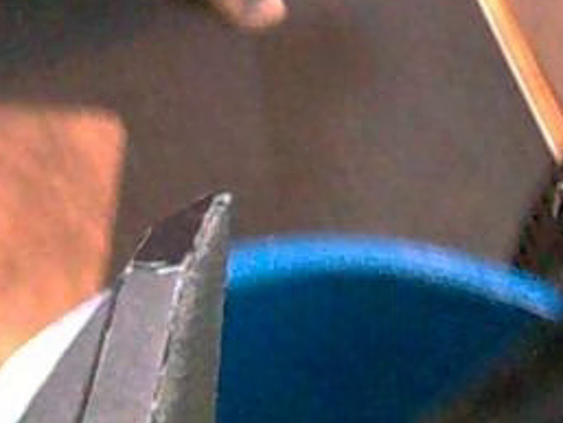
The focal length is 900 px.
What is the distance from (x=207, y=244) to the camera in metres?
0.096

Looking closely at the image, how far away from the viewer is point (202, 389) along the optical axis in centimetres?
9.0

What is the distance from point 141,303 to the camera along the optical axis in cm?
8.4

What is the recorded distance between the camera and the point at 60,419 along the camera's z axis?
75mm

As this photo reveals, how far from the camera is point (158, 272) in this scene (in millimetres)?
88

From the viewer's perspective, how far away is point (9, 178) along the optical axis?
0.994 metres

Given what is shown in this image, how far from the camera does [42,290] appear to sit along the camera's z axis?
905 millimetres

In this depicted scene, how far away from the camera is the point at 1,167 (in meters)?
1.001
